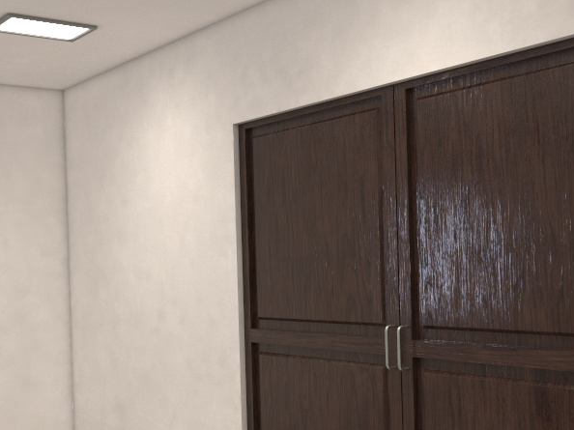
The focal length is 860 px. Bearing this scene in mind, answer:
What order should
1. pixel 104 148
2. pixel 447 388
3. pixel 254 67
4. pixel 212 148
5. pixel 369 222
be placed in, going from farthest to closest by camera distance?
pixel 104 148, pixel 212 148, pixel 254 67, pixel 369 222, pixel 447 388

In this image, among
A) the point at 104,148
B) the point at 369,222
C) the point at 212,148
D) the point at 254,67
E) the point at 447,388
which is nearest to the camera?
the point at 447,388

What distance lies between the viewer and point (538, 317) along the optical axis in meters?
3.29

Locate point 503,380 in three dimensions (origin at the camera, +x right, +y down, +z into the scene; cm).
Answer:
(85, 65, 341)

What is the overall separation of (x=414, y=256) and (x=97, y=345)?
302cm

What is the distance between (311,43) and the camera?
4.25m

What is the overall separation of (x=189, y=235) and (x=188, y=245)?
6 cm

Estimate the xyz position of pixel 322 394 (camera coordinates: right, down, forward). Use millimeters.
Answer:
(175, 889, 4216)

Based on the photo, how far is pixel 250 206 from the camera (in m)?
4.71

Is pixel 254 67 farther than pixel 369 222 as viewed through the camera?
Yes

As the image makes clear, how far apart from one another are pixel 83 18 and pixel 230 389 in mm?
2192

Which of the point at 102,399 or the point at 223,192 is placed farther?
the point at 102,399

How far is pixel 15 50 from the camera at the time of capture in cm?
525

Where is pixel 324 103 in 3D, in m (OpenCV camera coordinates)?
(0.18, -0.53, 4.22)

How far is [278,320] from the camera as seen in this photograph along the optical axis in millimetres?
4513

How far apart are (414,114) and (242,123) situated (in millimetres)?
1210

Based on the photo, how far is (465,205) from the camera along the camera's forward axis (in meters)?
3.57

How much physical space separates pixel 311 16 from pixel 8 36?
185 centimetres

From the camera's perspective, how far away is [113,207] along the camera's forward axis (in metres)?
5.82

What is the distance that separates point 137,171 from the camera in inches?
219

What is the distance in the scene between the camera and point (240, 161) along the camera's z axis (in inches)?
187

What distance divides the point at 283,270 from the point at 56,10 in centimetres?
181

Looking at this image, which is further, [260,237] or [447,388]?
[260,237]
